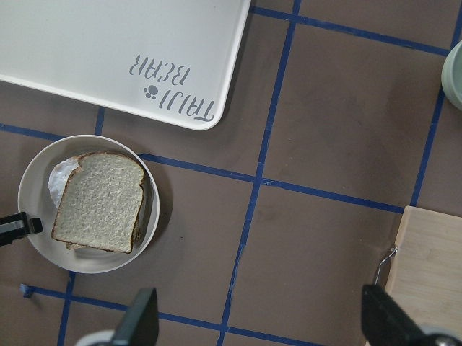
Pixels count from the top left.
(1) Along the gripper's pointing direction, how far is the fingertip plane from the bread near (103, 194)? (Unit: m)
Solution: Approximately 0.314 meters.
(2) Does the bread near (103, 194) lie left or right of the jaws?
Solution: Left.
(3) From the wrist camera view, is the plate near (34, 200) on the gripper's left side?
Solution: Yes.
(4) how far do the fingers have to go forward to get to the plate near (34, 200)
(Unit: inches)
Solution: Approximately 12.7 inches.
